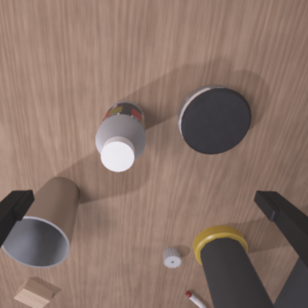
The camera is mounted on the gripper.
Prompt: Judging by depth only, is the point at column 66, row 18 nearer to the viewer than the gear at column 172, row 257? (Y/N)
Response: Y

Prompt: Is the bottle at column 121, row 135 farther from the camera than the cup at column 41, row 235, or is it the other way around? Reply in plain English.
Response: Between the bottle at column 121, row 135 and the cup at column 41, row 235, the one lying at greater depth is the cup.

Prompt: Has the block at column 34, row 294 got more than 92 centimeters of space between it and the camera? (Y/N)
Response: N

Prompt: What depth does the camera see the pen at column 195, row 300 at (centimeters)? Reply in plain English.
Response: The pen at column 195, row 300 appears at a camera distance of 46.8 centimeters.

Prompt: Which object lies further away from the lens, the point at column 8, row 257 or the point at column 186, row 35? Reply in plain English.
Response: Of the point at column 8, row 257 and the point at column 186, row 35, the one sitting further away is the point at column 8, row 257.

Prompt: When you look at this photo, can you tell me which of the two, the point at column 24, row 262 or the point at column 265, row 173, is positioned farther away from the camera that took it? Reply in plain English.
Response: Of the point at column 24, row 262 and the point at column 265, row 173, the one sitting further away is the point at column 265, row 173.

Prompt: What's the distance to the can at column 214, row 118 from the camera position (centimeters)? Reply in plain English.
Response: The range from the camera to the can at column 214, row 118 is 27.5 centimeters.

